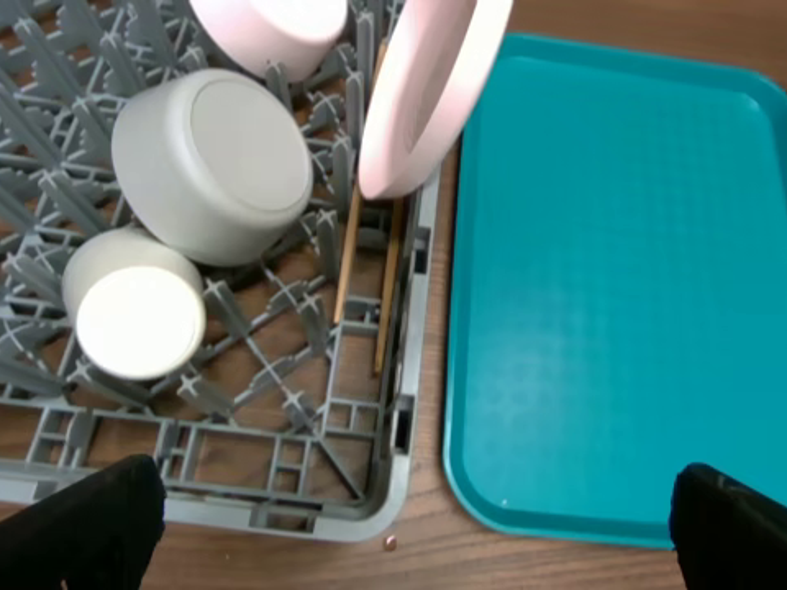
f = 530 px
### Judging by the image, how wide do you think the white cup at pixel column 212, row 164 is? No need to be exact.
105 mm

